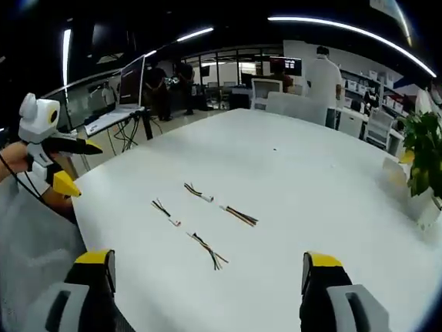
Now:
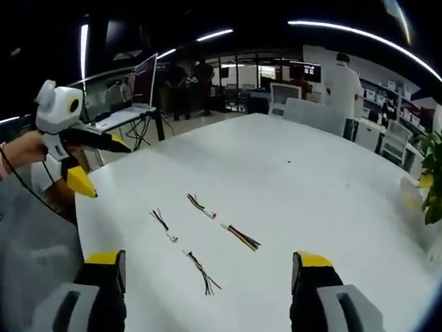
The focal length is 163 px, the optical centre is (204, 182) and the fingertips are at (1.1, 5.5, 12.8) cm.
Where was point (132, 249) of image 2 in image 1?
[136, 237]
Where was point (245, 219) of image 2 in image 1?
[242, 199]
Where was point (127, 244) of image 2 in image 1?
[131, 233]
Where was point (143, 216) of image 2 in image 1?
[144, 207]
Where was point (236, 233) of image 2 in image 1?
[234, 213]
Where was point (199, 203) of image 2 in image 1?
[196, 190]
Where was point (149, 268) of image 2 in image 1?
[156, 252]
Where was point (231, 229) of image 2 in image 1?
[229, 209]
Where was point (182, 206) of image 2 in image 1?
[180, 195]
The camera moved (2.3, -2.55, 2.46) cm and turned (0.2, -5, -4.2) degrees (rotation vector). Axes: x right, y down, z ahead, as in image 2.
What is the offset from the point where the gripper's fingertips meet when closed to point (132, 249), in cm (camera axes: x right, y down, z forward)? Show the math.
In image 1: (136, 237)
Lens distortion: too large to triangulate
Estimated depth ≈ 25.5 cm
Right of the camera ≈ -13.0 cm
Down from the camera ≈ 12.0 cm
From the fingertips = (right, down, depth) - fingertips = (-13.0, 12.0, 25.5) - (1.1, 5.5, 12.8) = (-14.1, 6.5, 12.7) cm
Would the fingertips close on that exact spot? no
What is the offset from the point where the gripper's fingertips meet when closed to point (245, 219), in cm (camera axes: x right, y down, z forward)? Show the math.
In image 1: (242, 199)
Lens distortion: small
Corrected for the turn = (242, 199) rotated by (-0.2, 5, 4.2) degrees = (256, 203)
Parallax in y = 203 - 219 = -16 px
Pixels from centre = 203 - 182 = 21 px
Depth = (focal length * move down - pixels from centre * move ahead) / parallax = (163 * (-2.55) - 21 * 2.46) / (-16) = (-415.65 - 51.66) / (-16) = -467.31 / (-16) = 29.2 cm
Right of the camera ≈ 7.6 cm
Down from the camera ≈ 6.8 cm
From the fingertips = (right, down, depth) - fingertips = (7.6, 6.8, 29.2) - (1.1, 5.5, 12.8) = (6.5, 1.3, 16.4) cm
Would the fingertips close on that exact spot? no
